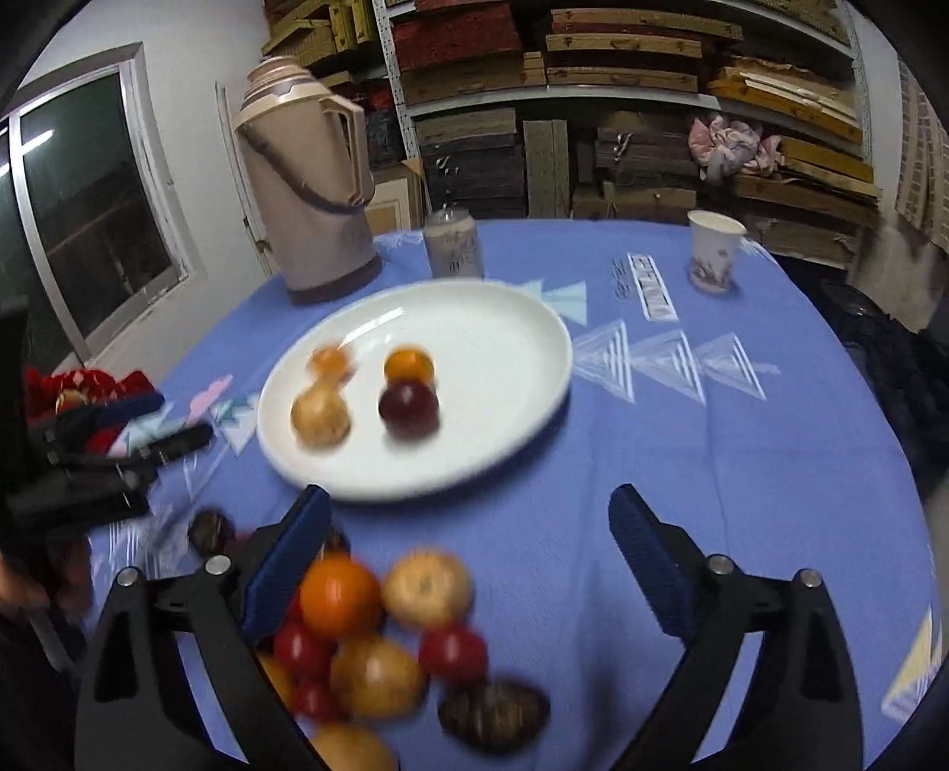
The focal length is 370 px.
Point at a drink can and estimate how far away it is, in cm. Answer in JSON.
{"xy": [453, 243], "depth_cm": 39.1}
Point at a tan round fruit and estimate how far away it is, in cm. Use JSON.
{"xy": [320, 418], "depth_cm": 23.7}
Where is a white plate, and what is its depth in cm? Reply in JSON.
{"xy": [509, 331], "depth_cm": 32.2}
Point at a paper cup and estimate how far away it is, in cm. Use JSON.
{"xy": [712, 252], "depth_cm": 32.0}
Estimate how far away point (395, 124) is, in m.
1.156
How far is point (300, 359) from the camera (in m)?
0.323
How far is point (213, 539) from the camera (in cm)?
19.0
